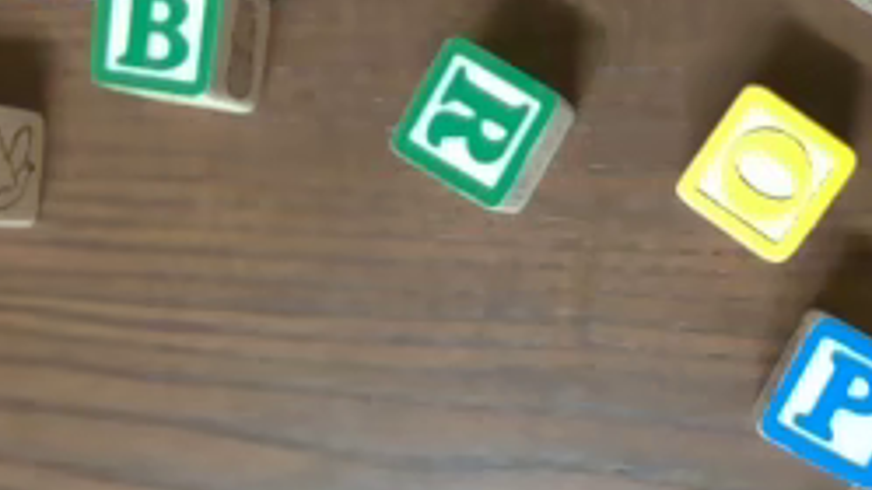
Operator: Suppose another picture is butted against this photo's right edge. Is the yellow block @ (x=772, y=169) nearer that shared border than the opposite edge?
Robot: yes
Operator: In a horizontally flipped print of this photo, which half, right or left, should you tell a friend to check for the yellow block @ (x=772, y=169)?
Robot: left
